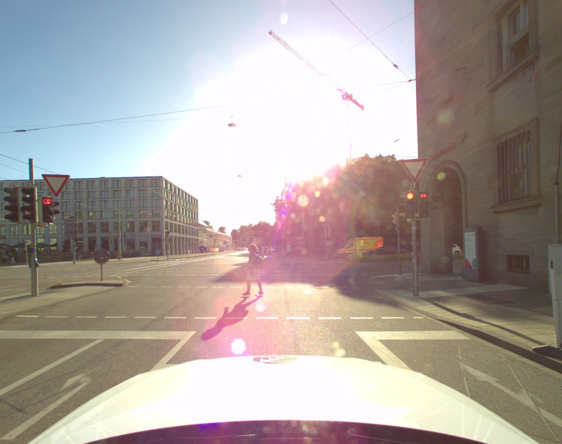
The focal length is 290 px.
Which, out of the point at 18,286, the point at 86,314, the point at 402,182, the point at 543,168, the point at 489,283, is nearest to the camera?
the point at 86,314

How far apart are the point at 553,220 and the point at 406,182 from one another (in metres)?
37.7

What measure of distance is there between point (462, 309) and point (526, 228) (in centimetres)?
406

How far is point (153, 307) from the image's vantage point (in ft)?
23.9

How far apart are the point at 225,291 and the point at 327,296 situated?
374 centimetres

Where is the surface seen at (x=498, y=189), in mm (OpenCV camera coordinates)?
(7078, -999, 9698)

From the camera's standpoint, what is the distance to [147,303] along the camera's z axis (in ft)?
26.1

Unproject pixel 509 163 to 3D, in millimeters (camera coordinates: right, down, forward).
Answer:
(7412, -1834, 9759)

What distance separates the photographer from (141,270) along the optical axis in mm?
21311

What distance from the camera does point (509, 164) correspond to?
976 centimetres

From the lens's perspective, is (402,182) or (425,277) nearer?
(425,277)

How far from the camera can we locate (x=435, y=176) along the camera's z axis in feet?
44.8

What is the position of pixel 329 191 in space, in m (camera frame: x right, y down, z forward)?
(7.34, -4.50, 44.95)

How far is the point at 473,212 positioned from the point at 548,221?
302 centimetres

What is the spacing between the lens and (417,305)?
741 centimetres

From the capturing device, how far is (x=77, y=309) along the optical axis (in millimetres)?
7105

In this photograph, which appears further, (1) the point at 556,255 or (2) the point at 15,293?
(2) the point at 15,293

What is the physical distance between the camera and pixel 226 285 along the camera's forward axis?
11.7 metres

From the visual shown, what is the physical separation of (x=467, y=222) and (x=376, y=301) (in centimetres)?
585

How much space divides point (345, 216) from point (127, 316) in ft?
125

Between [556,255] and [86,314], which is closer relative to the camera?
[86,314]

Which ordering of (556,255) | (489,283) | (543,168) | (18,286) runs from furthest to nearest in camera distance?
(18,286)
(489,283)
(543,168)
(556,255)

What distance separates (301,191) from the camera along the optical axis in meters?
50.6
